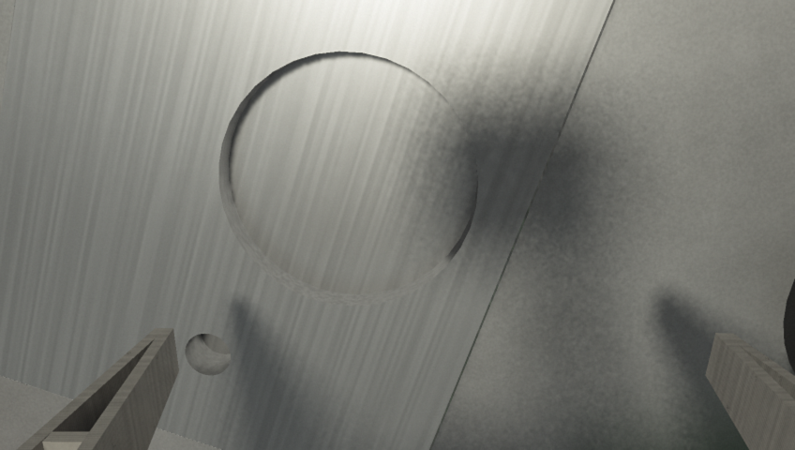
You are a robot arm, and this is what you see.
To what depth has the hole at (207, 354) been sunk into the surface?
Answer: 1.0cm
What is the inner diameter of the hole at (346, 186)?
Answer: 5.1cm
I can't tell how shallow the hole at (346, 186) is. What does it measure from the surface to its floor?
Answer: 0.6cm
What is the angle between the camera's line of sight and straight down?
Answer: 18 degrees
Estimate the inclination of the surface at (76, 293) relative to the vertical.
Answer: 90 degrees
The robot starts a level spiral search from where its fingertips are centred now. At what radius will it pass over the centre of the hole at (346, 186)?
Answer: 3.0cm
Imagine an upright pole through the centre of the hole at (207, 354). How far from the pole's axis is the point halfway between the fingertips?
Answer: 5.3cm
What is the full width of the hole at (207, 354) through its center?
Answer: 1.0cm
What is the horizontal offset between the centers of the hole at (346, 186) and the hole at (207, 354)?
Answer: 4.9cm
